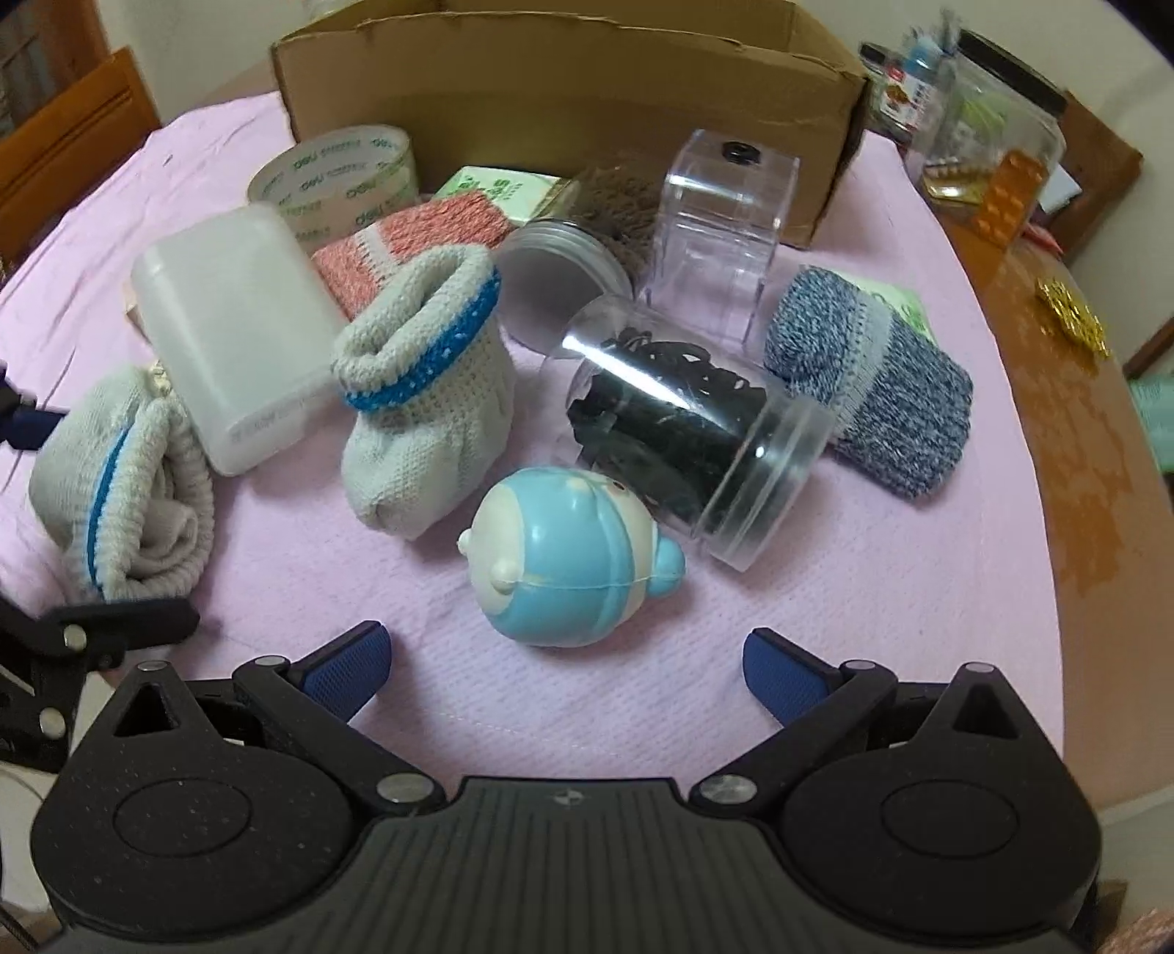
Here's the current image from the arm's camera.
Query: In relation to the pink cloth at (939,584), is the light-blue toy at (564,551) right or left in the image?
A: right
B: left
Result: B
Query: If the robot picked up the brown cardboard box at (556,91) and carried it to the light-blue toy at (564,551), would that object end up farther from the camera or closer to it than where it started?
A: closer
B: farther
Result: A
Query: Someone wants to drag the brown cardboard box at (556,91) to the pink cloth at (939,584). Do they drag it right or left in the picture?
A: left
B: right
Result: B
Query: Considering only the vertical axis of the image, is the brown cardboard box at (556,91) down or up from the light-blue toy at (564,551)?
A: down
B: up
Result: B
